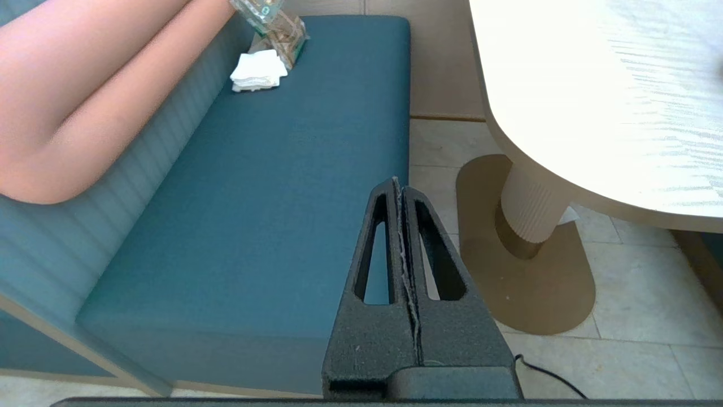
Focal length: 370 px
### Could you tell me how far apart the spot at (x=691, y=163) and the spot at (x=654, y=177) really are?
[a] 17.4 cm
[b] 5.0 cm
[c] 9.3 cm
[b] 5.0 cm

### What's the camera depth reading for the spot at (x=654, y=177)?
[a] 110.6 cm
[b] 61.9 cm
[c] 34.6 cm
[c] 34.6 cm

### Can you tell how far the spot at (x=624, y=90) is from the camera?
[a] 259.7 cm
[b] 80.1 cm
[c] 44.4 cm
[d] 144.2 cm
[c] 44.4 cm

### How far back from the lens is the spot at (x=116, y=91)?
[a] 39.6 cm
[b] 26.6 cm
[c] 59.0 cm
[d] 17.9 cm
[c] 59.0 cm

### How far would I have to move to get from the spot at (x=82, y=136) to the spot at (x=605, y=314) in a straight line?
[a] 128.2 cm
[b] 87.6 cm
[a] 128.2 cm

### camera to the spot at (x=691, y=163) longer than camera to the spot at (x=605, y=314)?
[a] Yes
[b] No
[b] No

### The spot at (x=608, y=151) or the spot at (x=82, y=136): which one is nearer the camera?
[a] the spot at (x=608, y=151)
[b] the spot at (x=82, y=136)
[a] the spot at (x=608, y=151)

